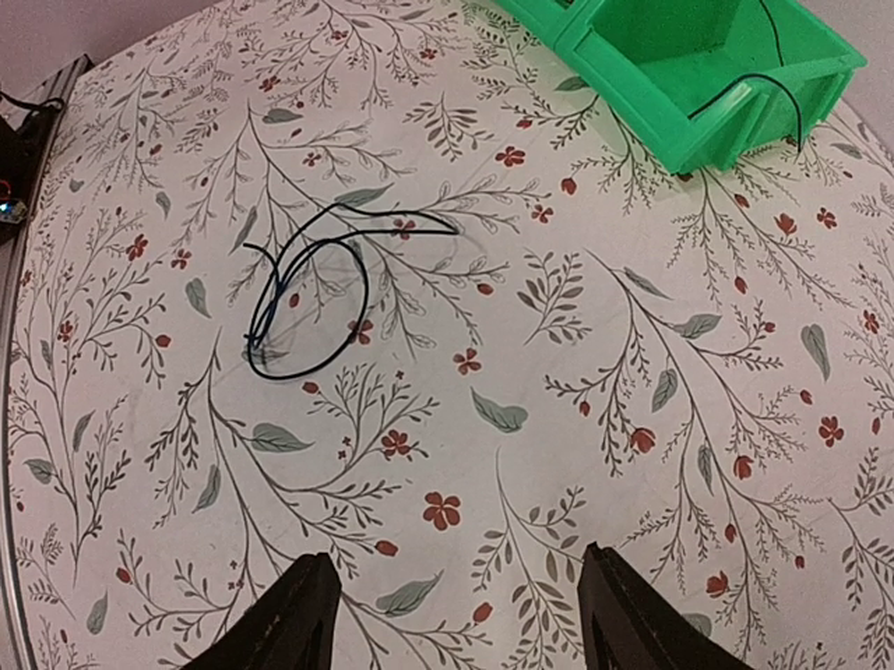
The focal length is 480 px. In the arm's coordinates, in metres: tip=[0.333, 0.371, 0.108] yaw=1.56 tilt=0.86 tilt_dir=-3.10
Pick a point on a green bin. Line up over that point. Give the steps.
Green bin: pixel (657, 56)
Where the gripper would land: (470, 554)
Offset right in the picture: about 0.153 m
Offset up in the picture: about 0.311 m
Picture right, in the arm's axes = (cos(yaw), sin(yaw)) = (cos(1.56), sin(1.56)) = (0.011, 1.000)
Picture up, in the arm's axes = (-sin(yaw), cos(yaw)) = (-1.000, 0.011)
Move = offset right * picture right + offset up * picture up = 0.153 * (0.011, 1.000) + 0.311 * (-1.000, 0.011) = (-0.309, 0.156) m
New position = tip + move = (0.333, 0.371) + (-0.309, 0.156) = (0.024, 0.527) m
Distance to move = sqrt((-0.309)^2 + 0.156^2) = 0.346 m
Lined up to begin with (within 0.02 m)? 0.346 >= 0.02, so no
